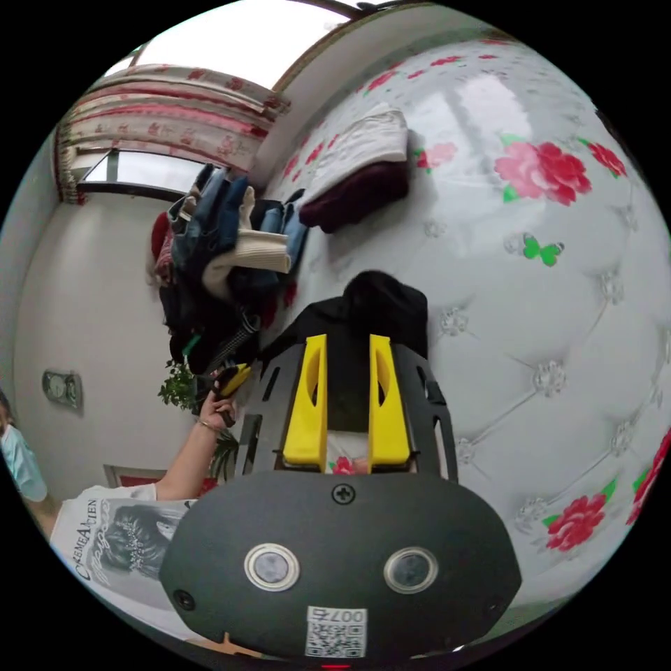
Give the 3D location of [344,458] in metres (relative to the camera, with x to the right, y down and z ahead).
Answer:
(0.018, 0.192, 0.294)

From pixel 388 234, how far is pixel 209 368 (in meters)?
0.778

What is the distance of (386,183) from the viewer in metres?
0.249

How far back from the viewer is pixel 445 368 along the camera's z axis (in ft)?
0.650

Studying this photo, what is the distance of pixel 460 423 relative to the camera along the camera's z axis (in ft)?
0.569

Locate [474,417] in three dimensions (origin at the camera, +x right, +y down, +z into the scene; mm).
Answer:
(144, 76, 163)

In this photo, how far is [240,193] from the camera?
1.281ft

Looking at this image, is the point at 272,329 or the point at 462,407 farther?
the point at 272,329

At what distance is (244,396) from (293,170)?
1.210 m

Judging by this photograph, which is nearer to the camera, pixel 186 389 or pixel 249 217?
pixel 249 217

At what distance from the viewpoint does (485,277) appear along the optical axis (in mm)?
172

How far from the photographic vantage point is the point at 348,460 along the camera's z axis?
28.7 cm

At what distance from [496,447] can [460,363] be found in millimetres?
97

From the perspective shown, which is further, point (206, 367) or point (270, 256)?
point (206, 367)

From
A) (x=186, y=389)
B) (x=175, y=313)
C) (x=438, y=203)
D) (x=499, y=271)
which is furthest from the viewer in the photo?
(x=186, y=389)

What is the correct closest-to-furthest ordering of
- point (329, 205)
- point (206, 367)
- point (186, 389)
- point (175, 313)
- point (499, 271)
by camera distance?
1. point (499, 271)
2. point (329, 205)
3. point (175, 313)
4. point (206, 367)
5. point (186, 389)

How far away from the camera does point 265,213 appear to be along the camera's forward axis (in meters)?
0.457

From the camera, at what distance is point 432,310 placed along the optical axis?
0.221m

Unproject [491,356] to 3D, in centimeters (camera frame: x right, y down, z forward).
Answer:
(15.8, 1.4, 16.0)

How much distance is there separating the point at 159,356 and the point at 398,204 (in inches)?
74.88

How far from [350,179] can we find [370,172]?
3.8 centimetres

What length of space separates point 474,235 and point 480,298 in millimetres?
82

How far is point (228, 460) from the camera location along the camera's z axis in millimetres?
1424
